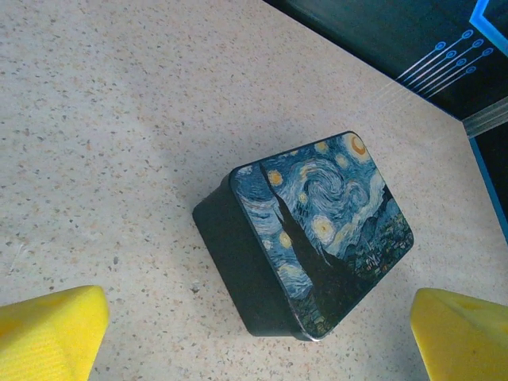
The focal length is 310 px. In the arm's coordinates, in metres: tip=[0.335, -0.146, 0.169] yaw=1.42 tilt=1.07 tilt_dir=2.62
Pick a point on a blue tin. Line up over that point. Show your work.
Blue tin: pixel (317, 230)
Where the gripper would land: (131, 329)
Error right in the picture ≈ 0.106 m
Error up in the picture ≈ 0.071 m
Picture right, in the arm's axes = (cos(yaw), sin(yaw)) = (cos(1.42), sin(1.42)) = (0.150, 0.989)
Picture up, in the arm's axes = (-sin(yaw), cos(yaw)) = (-0.989, 0.150)
Move = error right · picture right + error up · picture up = 0.106 · (0.150, 0.989) + 0.071 · (-0.989, 0.150) = (-0.054, 0.115) m
New position = tip + move = (0.335, -0.146) + (-0.054, 0.115) = (0.281, -0.031) m
Length of the move = √((-0.054)² + 0.115²) = 0.127 m
Lined up before the move (within 0.02 m)? 0.127 ≥ 0.02, so no
